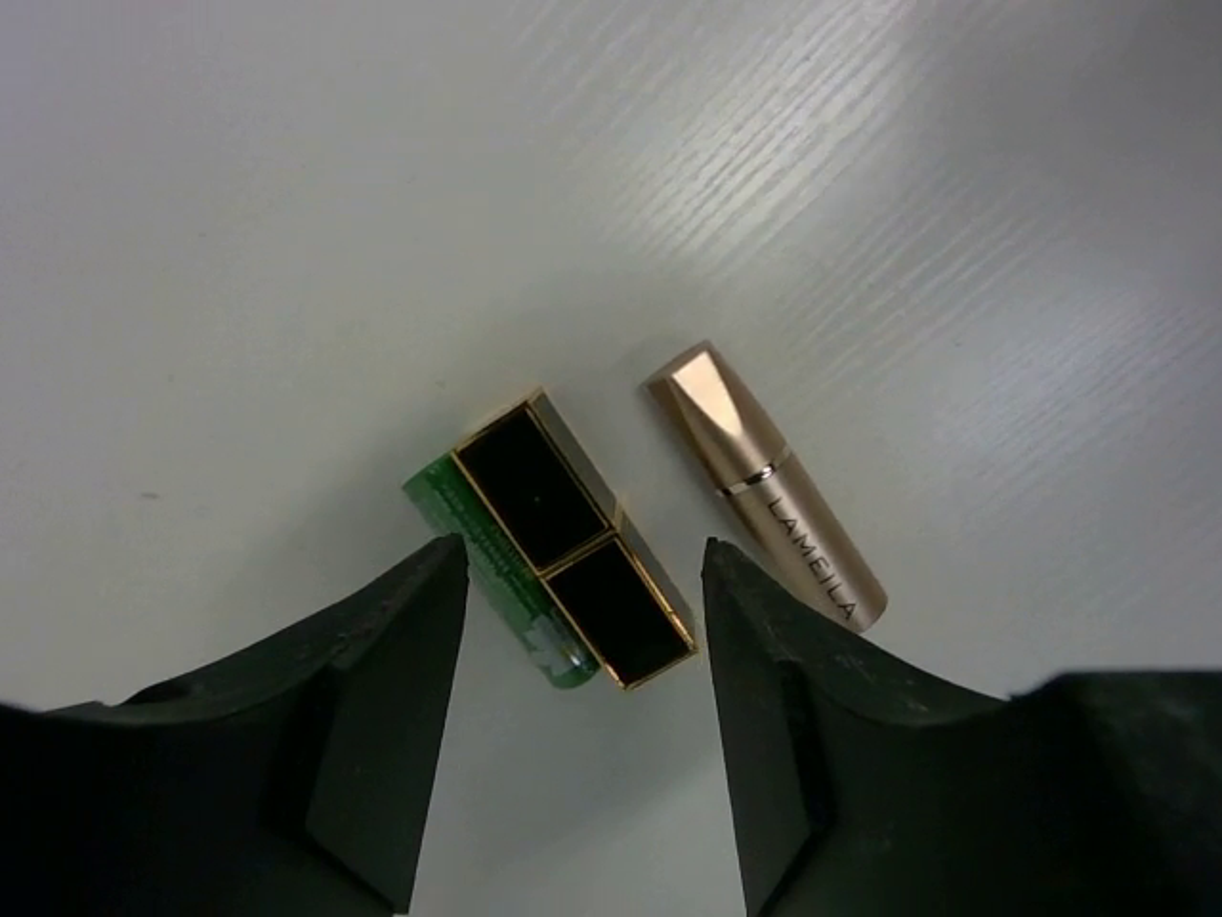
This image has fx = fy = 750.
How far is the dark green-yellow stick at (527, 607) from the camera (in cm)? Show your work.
Physical span ≈ 6.9 cm
Edges: (423, 468), (585, 683)
Span in the image = √((585 − 423)² + (683 − 468)²) = 269 px
Depth = focal length × physical span / span in the image = 750 × 6.9 / 269 = 19.2 cm
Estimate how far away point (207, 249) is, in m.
0.187
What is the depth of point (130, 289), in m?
0.190
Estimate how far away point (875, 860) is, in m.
0.061
